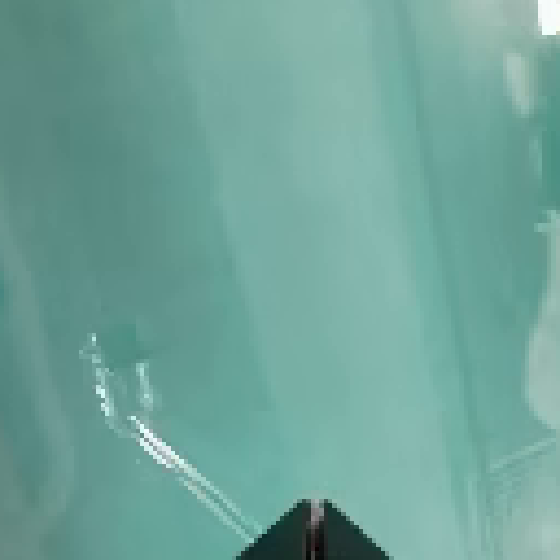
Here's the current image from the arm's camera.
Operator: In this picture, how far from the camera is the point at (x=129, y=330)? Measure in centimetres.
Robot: 30.1 centimetres
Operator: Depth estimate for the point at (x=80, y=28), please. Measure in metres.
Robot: 0.280 metres
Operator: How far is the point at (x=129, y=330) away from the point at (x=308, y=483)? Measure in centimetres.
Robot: 8.1 centimetres
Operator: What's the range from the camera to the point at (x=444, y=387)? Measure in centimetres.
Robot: 35.2 centimetres
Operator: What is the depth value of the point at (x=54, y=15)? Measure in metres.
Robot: 0.277 metres
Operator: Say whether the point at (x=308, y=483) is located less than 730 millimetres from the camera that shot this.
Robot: Yes
